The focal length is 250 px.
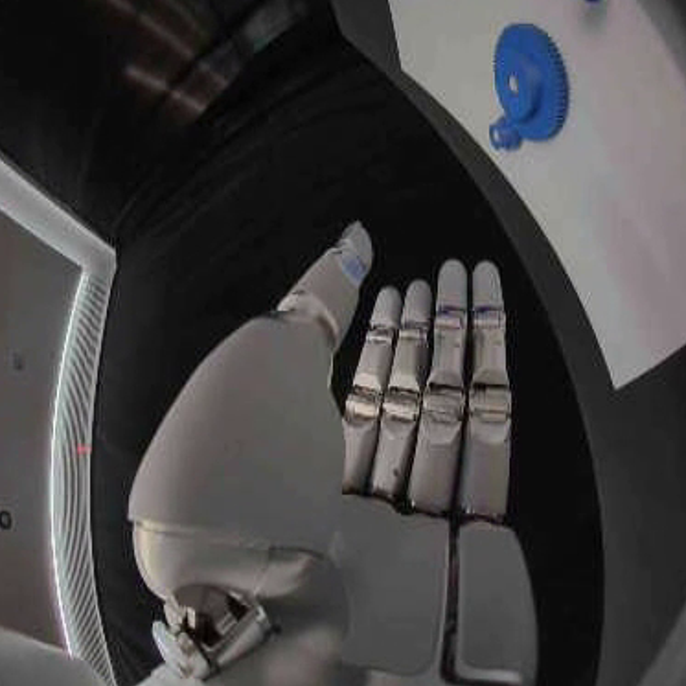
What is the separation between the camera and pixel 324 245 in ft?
2.506

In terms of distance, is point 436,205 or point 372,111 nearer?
point 436,205

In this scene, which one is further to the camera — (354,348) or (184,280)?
(184,280)

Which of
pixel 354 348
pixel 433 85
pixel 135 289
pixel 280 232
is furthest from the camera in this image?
pixel 135 289

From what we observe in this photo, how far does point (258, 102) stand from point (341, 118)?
551 mm

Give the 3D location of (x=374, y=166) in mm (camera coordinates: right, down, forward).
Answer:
(119, -501, 809)

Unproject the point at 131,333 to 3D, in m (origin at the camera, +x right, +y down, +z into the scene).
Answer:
(-1.058, -0.043, 0.976)

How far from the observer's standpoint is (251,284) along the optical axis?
814 millimetres

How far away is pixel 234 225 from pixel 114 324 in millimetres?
919

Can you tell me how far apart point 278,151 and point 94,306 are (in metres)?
1.357

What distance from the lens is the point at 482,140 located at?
17.6 centimetres

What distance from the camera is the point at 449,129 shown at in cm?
22.3

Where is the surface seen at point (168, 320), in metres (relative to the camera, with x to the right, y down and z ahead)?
(-0.741, -0.079, 0.901)

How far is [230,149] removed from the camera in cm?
116.7

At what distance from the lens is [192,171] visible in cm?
126.1

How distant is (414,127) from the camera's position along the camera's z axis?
0.817 m

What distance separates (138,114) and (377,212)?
4.514 ft

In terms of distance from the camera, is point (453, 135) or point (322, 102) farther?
point (322, 102)

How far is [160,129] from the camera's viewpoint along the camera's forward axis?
3.205 feet

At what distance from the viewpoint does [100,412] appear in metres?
0.887

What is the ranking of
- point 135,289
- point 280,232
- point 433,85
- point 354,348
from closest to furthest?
1. point 433,85
2. point 354,348
3. point 280,232
4. point 135,289

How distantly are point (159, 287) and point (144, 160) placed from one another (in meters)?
0.749

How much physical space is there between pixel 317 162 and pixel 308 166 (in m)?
0.039
